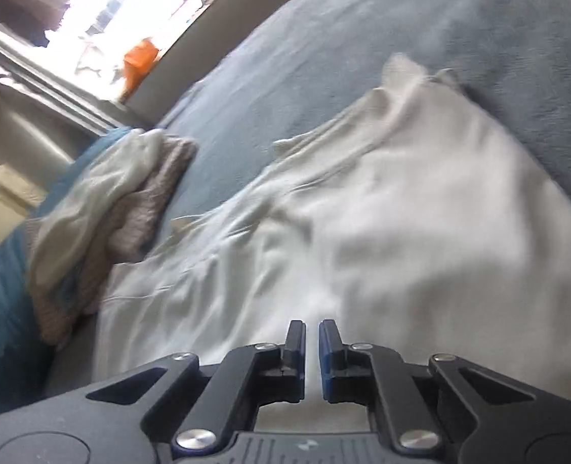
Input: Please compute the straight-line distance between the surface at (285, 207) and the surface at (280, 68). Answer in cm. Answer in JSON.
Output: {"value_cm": 35.9}
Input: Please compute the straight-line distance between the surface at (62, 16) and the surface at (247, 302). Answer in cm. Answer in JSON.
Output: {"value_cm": 217.9}
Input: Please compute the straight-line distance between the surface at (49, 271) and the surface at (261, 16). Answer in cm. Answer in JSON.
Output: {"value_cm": 132.4}
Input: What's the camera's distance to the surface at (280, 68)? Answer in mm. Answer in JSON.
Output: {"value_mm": 568}
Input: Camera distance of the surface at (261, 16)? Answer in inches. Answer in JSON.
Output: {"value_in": 56.4}
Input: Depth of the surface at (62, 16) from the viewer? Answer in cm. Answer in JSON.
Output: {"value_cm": 159.3}
